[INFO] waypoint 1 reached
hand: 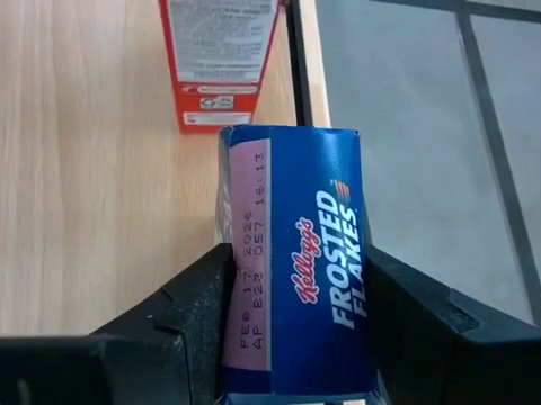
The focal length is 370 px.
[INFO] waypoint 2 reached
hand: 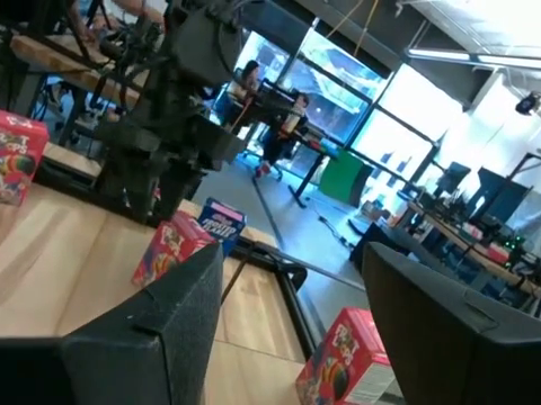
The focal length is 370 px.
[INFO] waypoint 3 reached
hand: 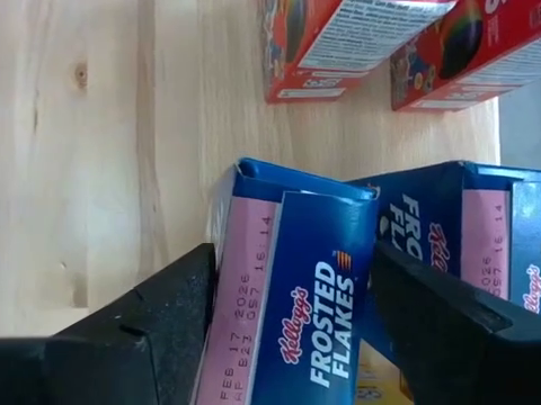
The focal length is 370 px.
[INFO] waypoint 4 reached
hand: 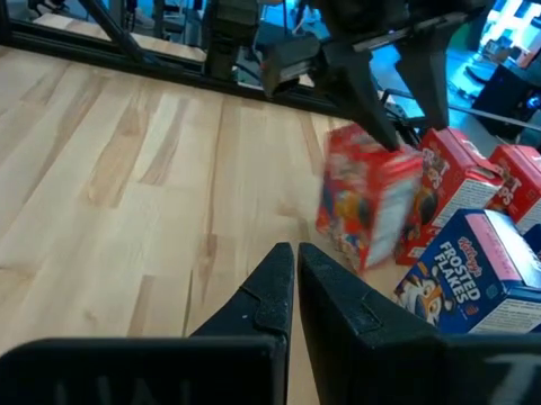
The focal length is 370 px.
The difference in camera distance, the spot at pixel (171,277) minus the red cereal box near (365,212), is 4.5 centimeters.
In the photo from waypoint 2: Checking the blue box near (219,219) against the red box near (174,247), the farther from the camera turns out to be the blue box.
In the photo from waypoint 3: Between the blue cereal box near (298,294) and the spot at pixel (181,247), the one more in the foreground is the blue cereal box near (298,294).
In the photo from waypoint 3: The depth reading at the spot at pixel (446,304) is 7.0 centimeters.
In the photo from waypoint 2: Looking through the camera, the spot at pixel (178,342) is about 6.7 centimeters away.
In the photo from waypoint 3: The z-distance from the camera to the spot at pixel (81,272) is 23.8 centimeters.
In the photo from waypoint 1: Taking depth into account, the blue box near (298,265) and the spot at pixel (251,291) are 1.2 centimeters apart.
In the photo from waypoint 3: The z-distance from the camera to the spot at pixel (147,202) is 24.6 centimeters.
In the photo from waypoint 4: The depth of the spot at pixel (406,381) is 4.2 centimeters.
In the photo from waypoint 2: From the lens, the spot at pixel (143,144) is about 33.7 centimeters away.
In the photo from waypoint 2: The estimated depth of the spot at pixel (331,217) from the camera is 470.6 centimeters.
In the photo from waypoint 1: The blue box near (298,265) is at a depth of 8.4 centimeters.
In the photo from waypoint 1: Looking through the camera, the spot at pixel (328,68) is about 131.8 centimeters away.
